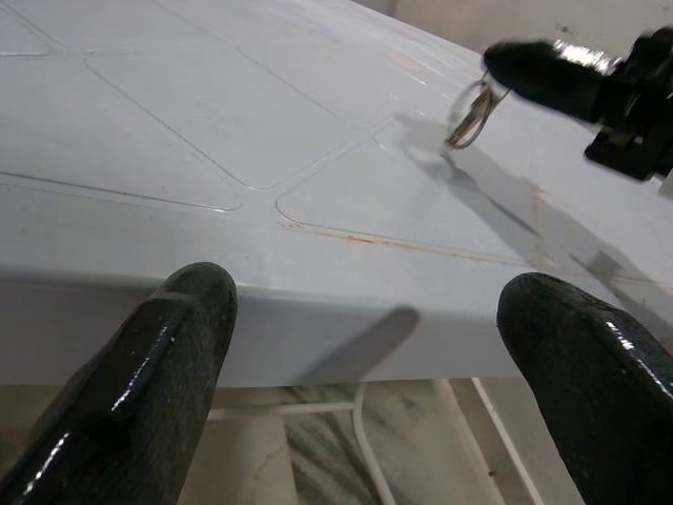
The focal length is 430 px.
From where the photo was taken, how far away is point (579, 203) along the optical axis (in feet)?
0.95

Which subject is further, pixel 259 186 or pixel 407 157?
pixel 407 157

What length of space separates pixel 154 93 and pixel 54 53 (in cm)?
4.2

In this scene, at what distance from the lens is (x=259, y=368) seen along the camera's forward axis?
13.0 centimetres

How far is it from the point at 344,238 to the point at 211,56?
16.3cm

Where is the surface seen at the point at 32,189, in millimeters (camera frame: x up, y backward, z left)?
(17, -110, 80)

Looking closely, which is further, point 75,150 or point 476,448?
point 476,448

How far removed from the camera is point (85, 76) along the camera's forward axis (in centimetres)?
17.2

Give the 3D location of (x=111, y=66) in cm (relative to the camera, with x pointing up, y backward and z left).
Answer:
(8.3, -18.7, 10.1)

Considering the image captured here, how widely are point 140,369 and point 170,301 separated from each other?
0.053 feet

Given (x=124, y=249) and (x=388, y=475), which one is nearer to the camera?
(x=124, y=249)

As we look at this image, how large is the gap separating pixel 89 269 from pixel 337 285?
0.07 meters

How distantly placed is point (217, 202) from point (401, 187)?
9.8cm

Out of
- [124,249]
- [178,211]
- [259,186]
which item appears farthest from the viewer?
[259,186]

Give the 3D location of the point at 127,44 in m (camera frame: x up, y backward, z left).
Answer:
(0.105, -0.213, 0.107)

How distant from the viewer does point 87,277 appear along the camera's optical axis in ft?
0.31

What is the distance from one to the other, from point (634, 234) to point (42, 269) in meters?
0.32

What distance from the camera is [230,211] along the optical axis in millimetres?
139

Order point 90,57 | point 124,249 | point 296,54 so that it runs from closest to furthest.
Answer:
point 124,249 → point 90,57 → point 296,54

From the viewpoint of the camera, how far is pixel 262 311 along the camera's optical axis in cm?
11.7

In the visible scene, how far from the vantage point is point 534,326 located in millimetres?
89

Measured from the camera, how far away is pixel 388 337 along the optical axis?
140 mm

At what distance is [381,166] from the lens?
0.709ft
